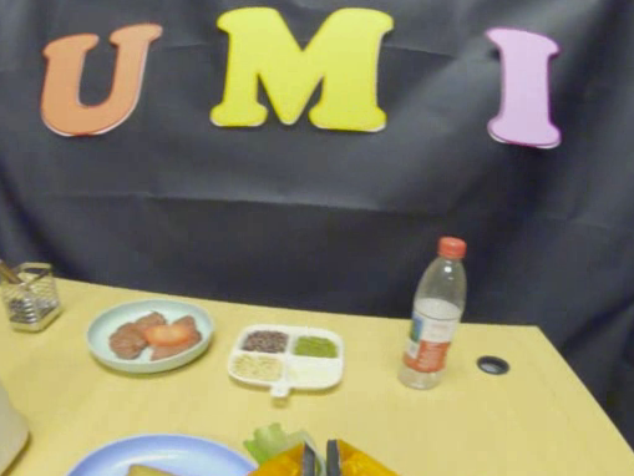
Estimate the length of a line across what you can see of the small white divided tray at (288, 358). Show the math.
Actual span ≈ 16.5 cm
Edge pixels: (230, 358), (344, 364)
Span in pixels = sqrt((344 - 230)^2 + (364 - 358)^2) = 114 px
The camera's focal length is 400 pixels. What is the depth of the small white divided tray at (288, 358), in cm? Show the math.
Depth = focal length * actual span / span in pixels = 400 * 16.5 / 114 = 57.9 cm
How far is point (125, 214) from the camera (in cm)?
81.1
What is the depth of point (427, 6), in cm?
65.8
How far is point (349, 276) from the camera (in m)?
0.869
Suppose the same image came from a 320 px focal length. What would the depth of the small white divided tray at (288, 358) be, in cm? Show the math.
Depth = focal length * actual span / span in pixels = 320 * 16.5 / 114 = 46.3 cm
